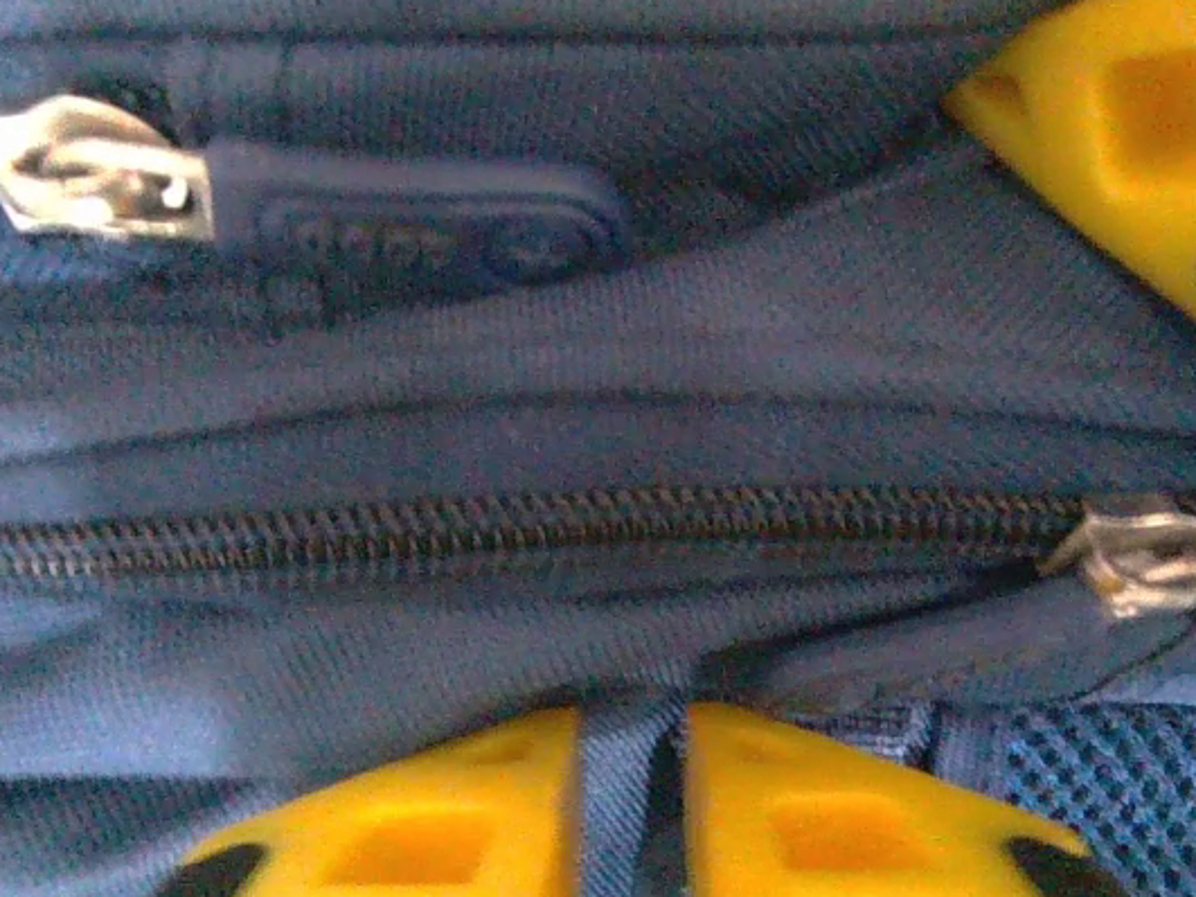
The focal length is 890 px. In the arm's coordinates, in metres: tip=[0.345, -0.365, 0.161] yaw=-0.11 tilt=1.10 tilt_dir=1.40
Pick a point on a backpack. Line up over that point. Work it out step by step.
Backpack: at (564, 354)
Spot straight below the gripper: (617, 749)
Offset right in the image: about -0.008 m
Offset up in the image: about 0.022 m
Image right, in the arm's axes = (cos(yaw), sin(yaw)) = (cos(-0.11), sin(-0.11)) = (0.994, -0.110)
Image up, in the arm's axes = (-sin(yaw), cos(yaw)) = (0.110, 0.994)
Move = offset right * image right + offset up * image up = -0.008 * (0.994, -0.110) + 0.022 * (0.110, 0.994) = (-0.006, 0.023) m
Target = tip + move = (0.345, -0.365) + (-0.006, 0.023) = (0.339, -0.342) m
Distance to move = sqrt((-0.006)^2 + 0.023^2) = 0.024 m
Lined up to begin with (within 0.02 m)? 0.024 >= 0.02, so no
